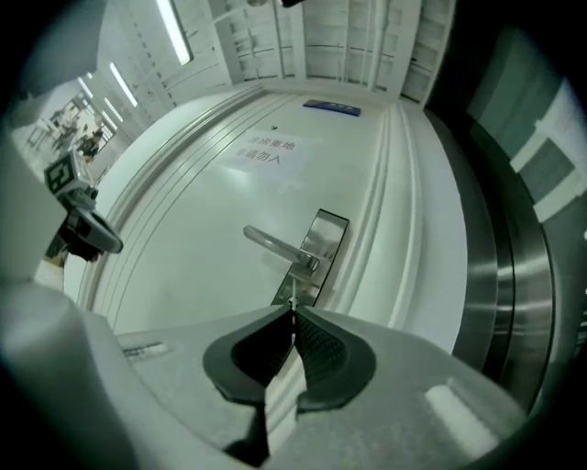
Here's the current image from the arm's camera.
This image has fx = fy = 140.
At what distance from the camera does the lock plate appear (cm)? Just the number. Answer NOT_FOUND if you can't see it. 27.1
